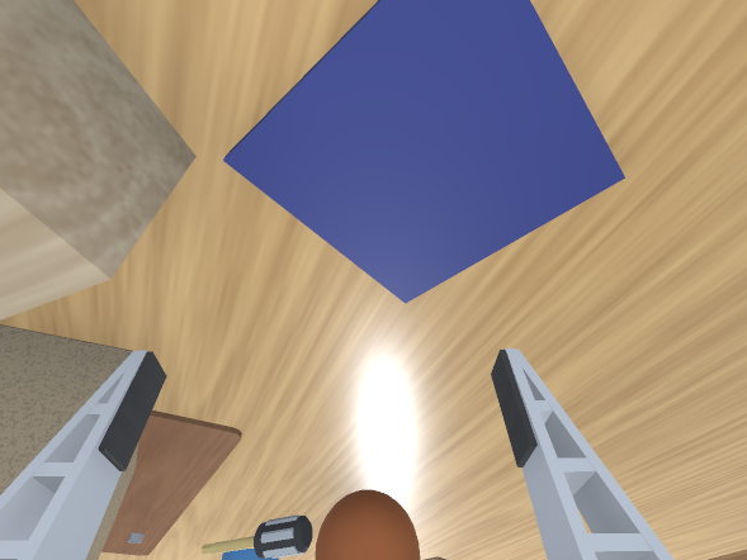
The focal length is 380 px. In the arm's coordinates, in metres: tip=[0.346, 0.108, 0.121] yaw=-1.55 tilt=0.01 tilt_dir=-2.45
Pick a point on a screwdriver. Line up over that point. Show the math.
Screwdriver: pixel (272, 539)
Going straight down, the gripper lands at: (334, 281)
Offset right in the image ≈ -0.059 m
Offset up in the image ≈ -0.259 m
Image right, in the arm's axes = (cos(yaw), sin(yaw)) = (cos(-1.55), sin(-1.55)) = (0.021, -1.000)
Image up, in the arm's axes = (-sin(yaw), cos(yaw)) = (1.000, 0.021)
Move = offset right × image right + offset up × image up = -0.059 × (0.021, -1.000) + (-0.259) × (1.000, 0.021) = (-0.260, 0.054) m
New position = tip + move = (0.346, 0.108) + (-0.260, 0.054) = (0.086, 0.162) m
Distance to move = √((-0.260)² + 0.054²) = 0.266 m
Already lined up (within 0.02 m)? 0.266 ≥ 0.02, so no
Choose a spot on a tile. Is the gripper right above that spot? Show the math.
Tile: pixel (433, 123)
Going straight down, the gripper lands at: (334, 281)
Offset right in the image ≈ 0.028 m
Offset up in the image ≈ 0.060 m
Image right, in the arm's axes = (cos(yaw), sin(yaw)) = (cos(-1.55), sin(-1.55)) = (0.021, -1.000)
Image up, in the arm's axes = (-sin(yaw), cos(yaw)) = (1.000, 0.021)
Move = offset right × image right + offset up × image up = 0.028 × (0.021, -1.000) + 0.060 × (1.000, 0.021) = (0.061, -0.027) m
New position = tip + move = (0.346, 0.108) + (0.061, -0.027) = (0.407, 0.081) m
Distance to move = √(0.061² + (-0.027)²) = 0.067 m
Lined up (within 0.02 m)? 0.067 ≥ 0.02, so no
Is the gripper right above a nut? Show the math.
Nut: pixel (136, 537)
Going straight down, the gripper lands at: (334, 281)
Offset right in the image ≈ -0.175 m
Offset up in the image ≈ -0.289 m
Image right, in the arm's axes = (cos(yaw), sin(yaw)) = (cos(-1.55), sin(-1.55)) = (0.021, -1.000)
Image up, in the arm's axes = (-sin(yaw), cos(yaw)) = (1.000, 0.021)
Move = offset right × image right + offset up × image up = -0.175 × (0.021, -1.000) + (-0.289) × (1.000, 0.021) = (-0.293, 0.169) m
New position = tip + move = (0.346, 0.108) + (-0.293, 0.169) = (0.053, 0.277) m
Distance to move = √((-0.293)² + 0.169²) = 0.338 m
Lined up (within 0.02 m)? 0.338 ≥ 0.02, so no
